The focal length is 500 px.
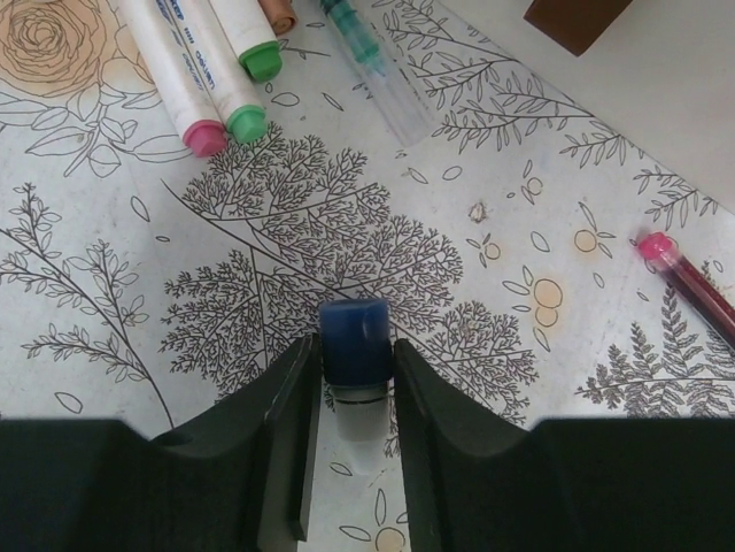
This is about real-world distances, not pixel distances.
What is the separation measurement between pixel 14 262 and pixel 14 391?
37 millimetres

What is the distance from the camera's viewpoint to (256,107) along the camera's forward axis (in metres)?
0.147

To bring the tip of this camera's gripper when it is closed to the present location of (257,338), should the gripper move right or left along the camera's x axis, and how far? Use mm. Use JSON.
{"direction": "left", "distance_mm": 29}

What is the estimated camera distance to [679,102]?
0.146 meters

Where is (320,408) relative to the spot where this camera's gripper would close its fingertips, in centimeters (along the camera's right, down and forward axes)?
(-1.0, 2.1, 0.3)

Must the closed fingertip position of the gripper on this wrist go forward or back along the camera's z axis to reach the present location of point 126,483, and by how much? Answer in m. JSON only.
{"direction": "back", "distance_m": 0.112}

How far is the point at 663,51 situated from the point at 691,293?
0.086m

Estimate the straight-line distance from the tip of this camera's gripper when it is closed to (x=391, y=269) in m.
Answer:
0.028

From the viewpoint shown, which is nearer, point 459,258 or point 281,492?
point 281,492

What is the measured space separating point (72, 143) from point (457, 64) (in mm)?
126

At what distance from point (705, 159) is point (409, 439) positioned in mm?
141

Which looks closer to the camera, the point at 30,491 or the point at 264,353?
the point at 30,491

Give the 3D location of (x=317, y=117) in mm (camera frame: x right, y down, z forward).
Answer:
(-16, -51, 160)

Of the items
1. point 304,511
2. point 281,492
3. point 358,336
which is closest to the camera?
point 281,492

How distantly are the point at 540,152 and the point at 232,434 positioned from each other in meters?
0.145

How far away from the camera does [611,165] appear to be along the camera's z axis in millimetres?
179

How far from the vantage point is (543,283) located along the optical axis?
0.170 m

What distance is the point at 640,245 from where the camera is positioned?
0.177 meters

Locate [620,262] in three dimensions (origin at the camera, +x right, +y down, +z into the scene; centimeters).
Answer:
(9.0, -0.5, 17.6)

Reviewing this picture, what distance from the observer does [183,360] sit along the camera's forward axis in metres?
0.146

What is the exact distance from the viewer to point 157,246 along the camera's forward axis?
0.483 feet

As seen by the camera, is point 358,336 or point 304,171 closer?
point 358,336

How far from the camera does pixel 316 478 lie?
14.9 cm

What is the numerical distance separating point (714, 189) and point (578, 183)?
50 millimetres

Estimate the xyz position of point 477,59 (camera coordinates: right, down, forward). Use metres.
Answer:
(0.038, -0.076, 0.173)

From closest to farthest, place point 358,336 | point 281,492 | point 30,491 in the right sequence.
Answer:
point 30,491
point 281,492
point 358,336

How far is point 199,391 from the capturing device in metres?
0.146
